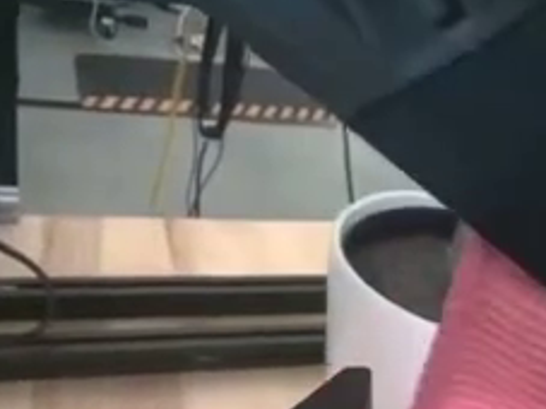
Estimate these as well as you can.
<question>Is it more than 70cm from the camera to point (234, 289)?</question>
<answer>No</answer>
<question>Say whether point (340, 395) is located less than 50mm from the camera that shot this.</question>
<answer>No</answer>
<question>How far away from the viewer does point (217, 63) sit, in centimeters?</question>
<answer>The depth is 129.6cm.</answer>
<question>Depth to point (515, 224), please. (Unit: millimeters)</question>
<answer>I'd estimate 96mm.</answer>
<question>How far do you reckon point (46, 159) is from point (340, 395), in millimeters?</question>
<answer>Approximately 2528mm.</answer>
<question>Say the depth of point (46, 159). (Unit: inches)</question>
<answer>Estimated at 99.4in.</answer>
